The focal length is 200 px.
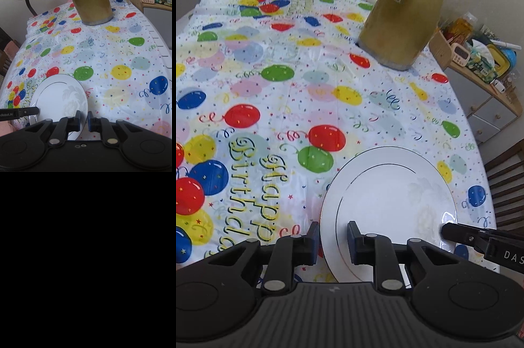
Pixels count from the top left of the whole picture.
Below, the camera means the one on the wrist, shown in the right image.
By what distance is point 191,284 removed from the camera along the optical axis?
0.044 m

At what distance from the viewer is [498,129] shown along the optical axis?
0.813 m

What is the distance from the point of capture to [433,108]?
0.370 meters

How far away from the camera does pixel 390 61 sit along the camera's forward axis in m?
0.367

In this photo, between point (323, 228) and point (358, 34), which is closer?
point (323, 228)

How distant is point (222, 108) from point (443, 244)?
0.317 m

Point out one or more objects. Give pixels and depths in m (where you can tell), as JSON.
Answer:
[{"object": "white plate", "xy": [389, 203], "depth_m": 0.180}, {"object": "balloon tablecloth", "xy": [282, 112], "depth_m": 0.243}, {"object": "tall gold-coloured cylinder", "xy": [397, 32], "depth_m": 0.310}, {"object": "wooden chair", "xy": [515, 193]}, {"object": "cluttered cabinet", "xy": [483, 99], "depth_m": 0.630}]

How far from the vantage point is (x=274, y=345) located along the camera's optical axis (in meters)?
0.033

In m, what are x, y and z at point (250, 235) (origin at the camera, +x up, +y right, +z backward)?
(-0.062, -0.098, -0.175)

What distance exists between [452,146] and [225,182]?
0.371m

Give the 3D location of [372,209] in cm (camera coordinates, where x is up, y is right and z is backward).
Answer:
(-3.1, 2.0, -17.2)

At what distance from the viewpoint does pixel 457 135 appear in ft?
1.188

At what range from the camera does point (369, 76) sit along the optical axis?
328 mm

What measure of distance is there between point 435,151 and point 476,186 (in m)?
0.113

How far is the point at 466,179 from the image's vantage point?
324mm

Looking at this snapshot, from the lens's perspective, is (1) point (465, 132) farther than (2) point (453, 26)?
No

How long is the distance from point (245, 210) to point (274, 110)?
0.134m

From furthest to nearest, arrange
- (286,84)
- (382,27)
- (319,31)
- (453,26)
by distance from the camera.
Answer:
1. (453,26)
2. (319,31)
3. (382,27)
4. (286,84)
